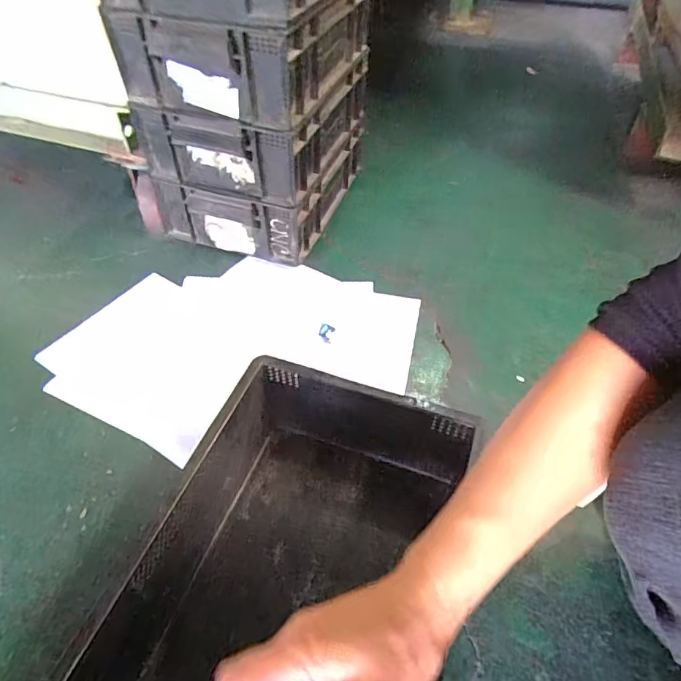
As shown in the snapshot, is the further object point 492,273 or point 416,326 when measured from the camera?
point 492,273

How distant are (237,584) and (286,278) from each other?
451 mm

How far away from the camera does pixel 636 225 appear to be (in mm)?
865

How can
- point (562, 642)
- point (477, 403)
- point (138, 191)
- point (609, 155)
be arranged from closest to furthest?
point (562, 642) < point (477, 403) < point (138, 191) < point (609, 155)

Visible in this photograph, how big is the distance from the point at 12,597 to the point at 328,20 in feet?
2.497

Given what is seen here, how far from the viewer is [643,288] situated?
0.270m

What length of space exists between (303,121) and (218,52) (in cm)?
13.0

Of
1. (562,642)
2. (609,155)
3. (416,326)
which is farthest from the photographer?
(609,155)

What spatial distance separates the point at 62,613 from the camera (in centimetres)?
44.7

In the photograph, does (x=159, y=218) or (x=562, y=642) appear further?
(x=159, y=218)

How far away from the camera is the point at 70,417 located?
1.963ft

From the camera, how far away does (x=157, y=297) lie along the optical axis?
2.423 ft

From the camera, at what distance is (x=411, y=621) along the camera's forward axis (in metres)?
0.235

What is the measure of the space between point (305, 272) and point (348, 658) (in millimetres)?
605

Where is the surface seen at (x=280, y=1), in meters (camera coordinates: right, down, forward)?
(-0.063, -0.351, 0.494)

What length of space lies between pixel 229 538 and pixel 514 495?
1.074 feet

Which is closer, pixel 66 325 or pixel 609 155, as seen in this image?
pixel 66 325

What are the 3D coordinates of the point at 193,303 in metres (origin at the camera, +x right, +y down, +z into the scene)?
(-0.228, -0.057, 0.737)

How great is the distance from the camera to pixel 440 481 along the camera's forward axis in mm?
531

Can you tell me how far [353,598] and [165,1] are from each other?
2.042 feet

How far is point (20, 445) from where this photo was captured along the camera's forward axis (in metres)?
0.570

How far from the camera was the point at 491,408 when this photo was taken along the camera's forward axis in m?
0.604

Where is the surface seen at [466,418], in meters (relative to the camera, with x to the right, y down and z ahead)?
(0.120, 0.074, 0.452)
